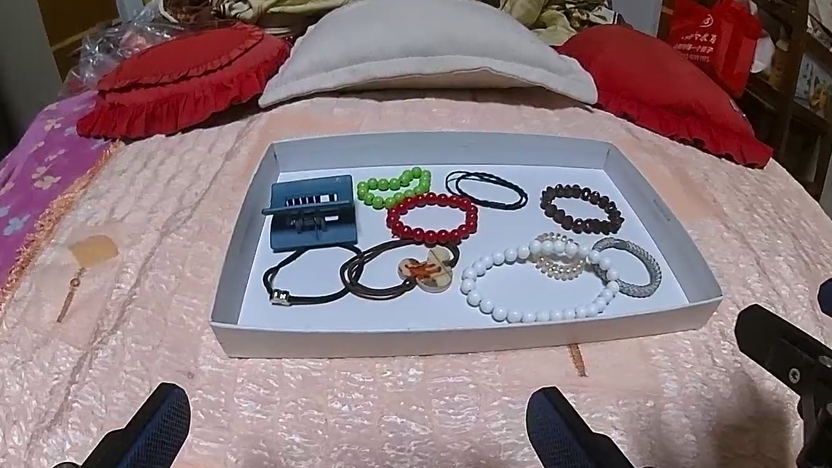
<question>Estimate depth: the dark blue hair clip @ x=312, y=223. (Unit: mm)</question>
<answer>The dark blue hair clip @ x=312, y=223 lies at roughly 288 mm from the camera.</answer>
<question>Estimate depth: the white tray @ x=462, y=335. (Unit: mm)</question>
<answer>The white tray @ x=462, y=335 lies at roughly 210 mm from the camera.</answer>
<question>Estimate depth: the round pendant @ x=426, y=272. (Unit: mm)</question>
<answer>The round pendant @ x=426, y=272 lies at roughly 259 mm from the camera.</answer>
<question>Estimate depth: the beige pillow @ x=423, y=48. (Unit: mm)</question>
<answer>The beige pillow @ x=423, y=48 lies at roughly 430 mm from the camera.</answer>
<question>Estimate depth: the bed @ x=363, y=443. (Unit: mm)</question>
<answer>The bed @ x=363, y=443 lies at roughly 194 mm from the camera.</answer>
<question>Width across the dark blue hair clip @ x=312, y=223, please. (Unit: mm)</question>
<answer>Measured across, the dark blue hair clip @ x=312, y=223 comes to 62 mm.</answer>
